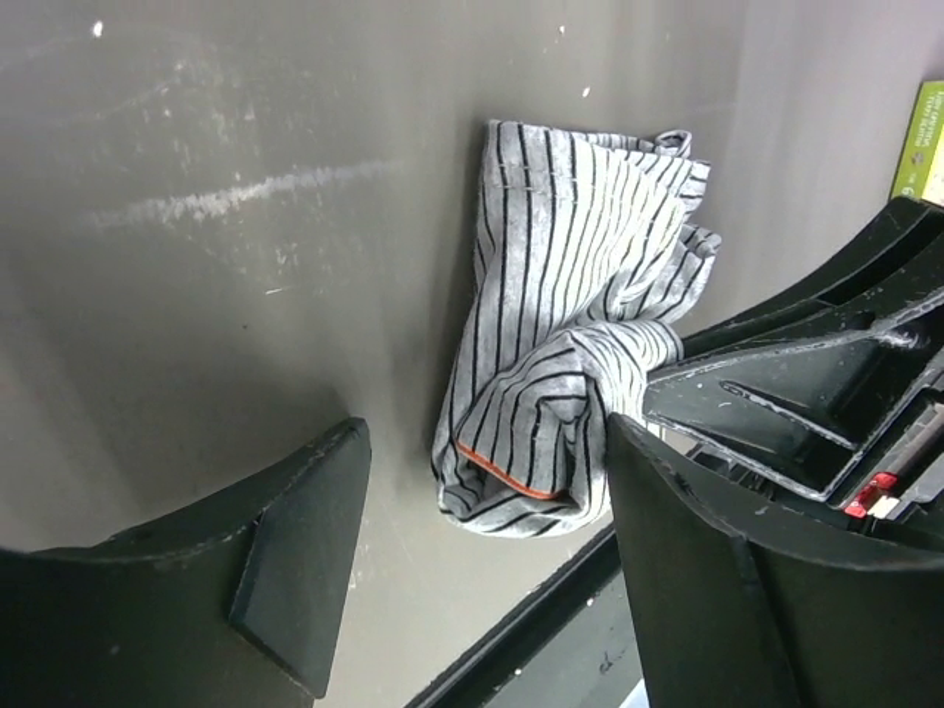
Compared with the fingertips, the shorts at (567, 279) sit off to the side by 2.3 cm right.
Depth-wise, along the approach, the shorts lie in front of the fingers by 4.0 cm.
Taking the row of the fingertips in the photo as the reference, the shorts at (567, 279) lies above it.
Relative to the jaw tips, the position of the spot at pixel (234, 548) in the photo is lower.
